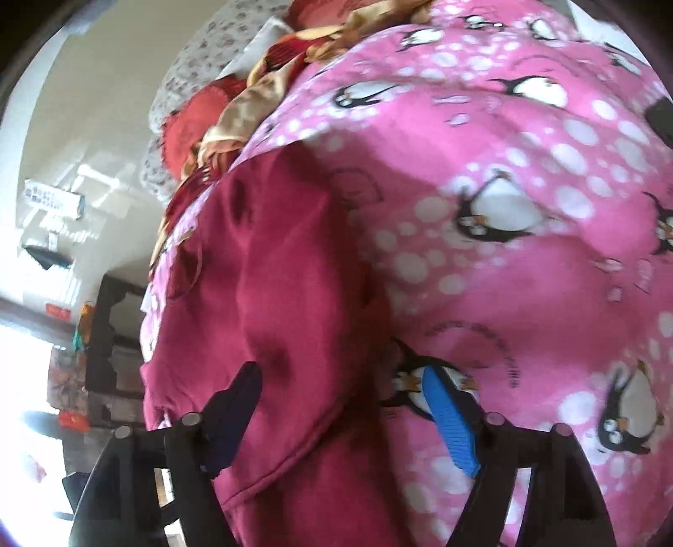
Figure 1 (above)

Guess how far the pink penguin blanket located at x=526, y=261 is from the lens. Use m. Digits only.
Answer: 0.103
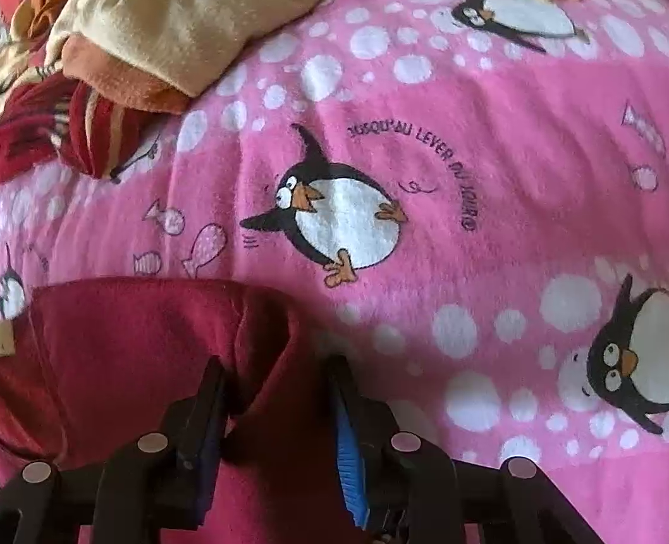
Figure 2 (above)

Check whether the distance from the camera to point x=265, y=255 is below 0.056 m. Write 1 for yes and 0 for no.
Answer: 0
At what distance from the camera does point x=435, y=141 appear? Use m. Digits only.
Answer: 0.112
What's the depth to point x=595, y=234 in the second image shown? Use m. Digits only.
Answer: 0.094
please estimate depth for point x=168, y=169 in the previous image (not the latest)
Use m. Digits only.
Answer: 0.676
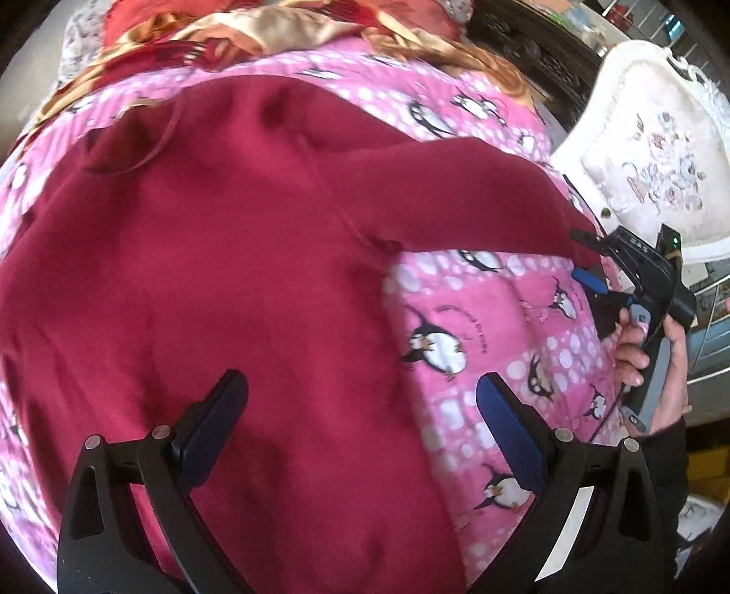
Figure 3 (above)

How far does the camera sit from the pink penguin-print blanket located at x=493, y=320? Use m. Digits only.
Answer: 0.214
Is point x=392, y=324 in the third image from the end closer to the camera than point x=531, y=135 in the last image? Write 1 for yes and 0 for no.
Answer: 1
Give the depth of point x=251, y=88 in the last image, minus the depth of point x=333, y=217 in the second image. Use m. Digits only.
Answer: 0.054
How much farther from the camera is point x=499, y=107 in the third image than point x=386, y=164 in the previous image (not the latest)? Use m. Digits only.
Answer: 0.270
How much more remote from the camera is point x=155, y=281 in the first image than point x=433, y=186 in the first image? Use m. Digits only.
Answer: 0.255
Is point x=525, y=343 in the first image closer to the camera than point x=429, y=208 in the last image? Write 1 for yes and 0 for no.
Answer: 1
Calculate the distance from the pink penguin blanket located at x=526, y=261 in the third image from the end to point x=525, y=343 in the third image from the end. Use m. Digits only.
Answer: 0.040
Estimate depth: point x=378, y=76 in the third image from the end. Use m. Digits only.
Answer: 0.161
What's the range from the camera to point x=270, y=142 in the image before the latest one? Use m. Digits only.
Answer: 0.132
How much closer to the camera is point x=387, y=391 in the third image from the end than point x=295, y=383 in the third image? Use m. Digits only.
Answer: 0.024
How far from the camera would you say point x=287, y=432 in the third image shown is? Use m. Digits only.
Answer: 0.149
